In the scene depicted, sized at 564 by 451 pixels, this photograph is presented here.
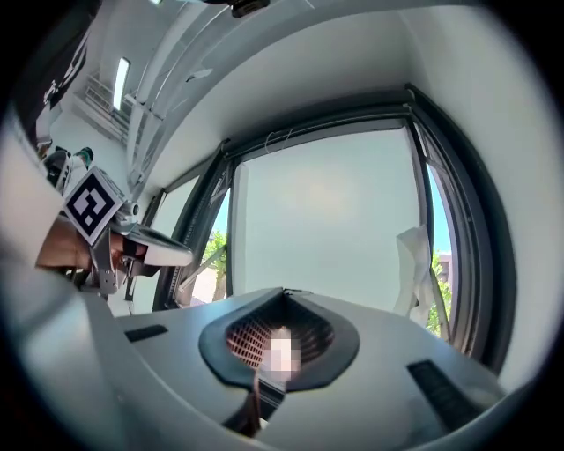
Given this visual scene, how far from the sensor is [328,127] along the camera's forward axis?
38.5cm

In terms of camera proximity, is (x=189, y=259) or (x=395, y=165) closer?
(x=189, y=259)

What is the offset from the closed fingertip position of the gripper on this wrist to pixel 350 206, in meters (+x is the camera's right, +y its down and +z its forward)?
(0.228, -0.107, 0.299)

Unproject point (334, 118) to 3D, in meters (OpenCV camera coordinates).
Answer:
(0.167, -0.339, 0.348)

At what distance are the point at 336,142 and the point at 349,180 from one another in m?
0.167

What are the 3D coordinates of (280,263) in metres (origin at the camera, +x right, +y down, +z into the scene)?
(-0.008, 0.165, 0.521)

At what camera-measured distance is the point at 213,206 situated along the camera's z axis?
59.7 centimetres

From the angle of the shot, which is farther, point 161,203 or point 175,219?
point 161,203

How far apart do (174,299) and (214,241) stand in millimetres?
325

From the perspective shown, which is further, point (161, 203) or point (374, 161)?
point (161, 203)

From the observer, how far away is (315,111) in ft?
1.237

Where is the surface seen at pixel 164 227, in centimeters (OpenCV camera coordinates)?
(-129.7, 5.3, 117.2)

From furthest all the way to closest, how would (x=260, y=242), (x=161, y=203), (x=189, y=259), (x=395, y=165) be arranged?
1. (x=161, y=203)
2. (x=260, y=242)
3. (x=395, y=165)
4. (x=189, y=259)

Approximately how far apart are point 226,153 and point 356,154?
0.602m

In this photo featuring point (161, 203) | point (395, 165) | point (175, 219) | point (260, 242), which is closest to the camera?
point (395, 165)

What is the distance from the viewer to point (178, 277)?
1.410ft

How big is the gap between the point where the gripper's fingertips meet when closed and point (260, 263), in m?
0.493

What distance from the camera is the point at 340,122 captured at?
1.166 ft

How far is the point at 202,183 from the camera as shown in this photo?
1.815ft

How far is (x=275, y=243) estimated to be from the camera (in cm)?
54.2

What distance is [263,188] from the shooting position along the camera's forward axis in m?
0.597

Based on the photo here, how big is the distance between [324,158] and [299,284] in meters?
0.487

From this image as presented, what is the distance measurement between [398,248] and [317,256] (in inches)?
10.27

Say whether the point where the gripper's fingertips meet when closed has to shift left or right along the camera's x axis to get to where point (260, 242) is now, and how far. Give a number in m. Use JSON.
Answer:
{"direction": "left", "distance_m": 0.092}

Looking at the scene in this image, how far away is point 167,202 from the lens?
134.9cm

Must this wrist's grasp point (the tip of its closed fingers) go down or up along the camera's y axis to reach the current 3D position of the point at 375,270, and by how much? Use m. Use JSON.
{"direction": "down", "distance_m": 0.095}

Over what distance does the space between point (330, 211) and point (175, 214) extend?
4.341ft
